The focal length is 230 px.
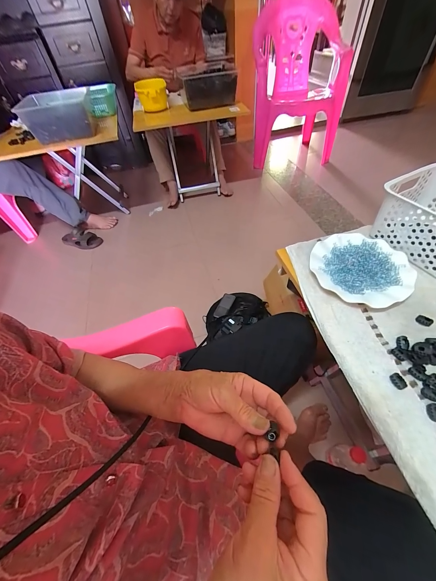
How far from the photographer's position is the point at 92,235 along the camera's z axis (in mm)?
1500

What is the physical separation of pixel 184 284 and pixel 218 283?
265 millimetres

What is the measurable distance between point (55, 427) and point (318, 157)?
2395mm

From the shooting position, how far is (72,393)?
298 millimetres

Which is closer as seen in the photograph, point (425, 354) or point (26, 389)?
point (26, 389)

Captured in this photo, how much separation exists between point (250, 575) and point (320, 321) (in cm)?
33.2

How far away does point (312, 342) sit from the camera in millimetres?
468

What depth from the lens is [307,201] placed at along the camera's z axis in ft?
5.396

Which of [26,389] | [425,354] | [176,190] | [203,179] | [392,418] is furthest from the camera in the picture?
[203,179]

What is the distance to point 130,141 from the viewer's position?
82.55 inches

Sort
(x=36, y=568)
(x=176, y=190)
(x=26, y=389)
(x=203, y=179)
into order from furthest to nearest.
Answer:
(x=203, y=179), (x=176, y=190), (x=26, y=389), (x=36, y=568)

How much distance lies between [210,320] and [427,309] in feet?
2.328

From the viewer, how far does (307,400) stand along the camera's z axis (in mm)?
812

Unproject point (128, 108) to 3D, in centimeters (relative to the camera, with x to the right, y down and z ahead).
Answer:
(-74.1, -151.0, 193.3)

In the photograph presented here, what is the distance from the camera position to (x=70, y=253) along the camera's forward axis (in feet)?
5.668

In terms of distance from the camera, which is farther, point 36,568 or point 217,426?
point 217,426

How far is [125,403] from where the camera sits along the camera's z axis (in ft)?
1.057

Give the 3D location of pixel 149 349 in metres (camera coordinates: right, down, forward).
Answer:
(-0.136, 0.118, 0.466)

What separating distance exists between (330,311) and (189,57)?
247.8cm

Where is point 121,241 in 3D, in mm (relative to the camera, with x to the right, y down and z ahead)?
(-723, -365, 1747)

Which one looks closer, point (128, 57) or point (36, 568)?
point (36, 568)

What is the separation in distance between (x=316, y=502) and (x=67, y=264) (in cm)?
198.9

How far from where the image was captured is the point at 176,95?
5.383 feet
